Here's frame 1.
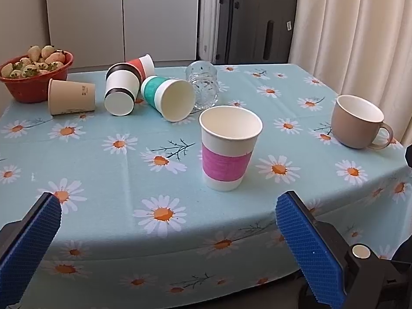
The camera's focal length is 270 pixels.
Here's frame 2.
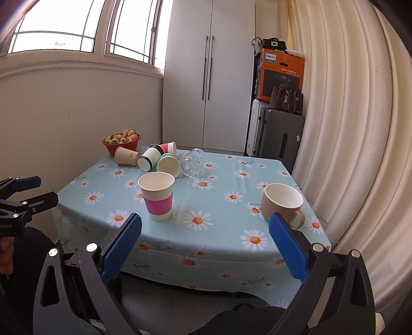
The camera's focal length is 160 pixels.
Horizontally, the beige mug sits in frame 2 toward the right.
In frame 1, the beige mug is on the right.
